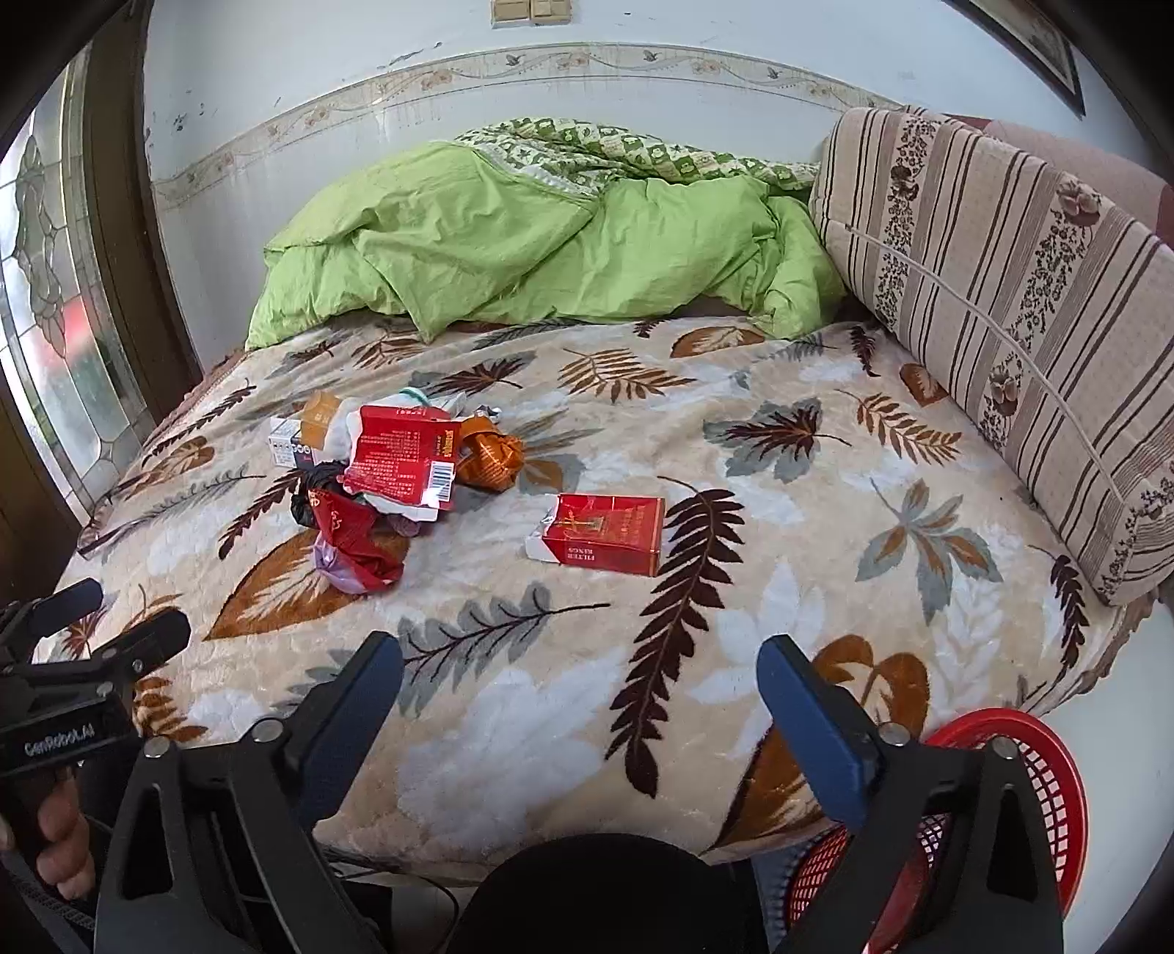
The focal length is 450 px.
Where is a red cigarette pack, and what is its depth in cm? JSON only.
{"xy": [602, 533], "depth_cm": 29.3}
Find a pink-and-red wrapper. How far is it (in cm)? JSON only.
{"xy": [353, 544], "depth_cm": 26.5}
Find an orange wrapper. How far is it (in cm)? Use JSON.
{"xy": [489, 459], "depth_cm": 34.2}
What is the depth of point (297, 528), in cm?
33.6
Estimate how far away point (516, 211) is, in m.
0.60
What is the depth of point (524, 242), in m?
0.61
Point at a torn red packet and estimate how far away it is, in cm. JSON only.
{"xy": [400, 459], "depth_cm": 32.1}
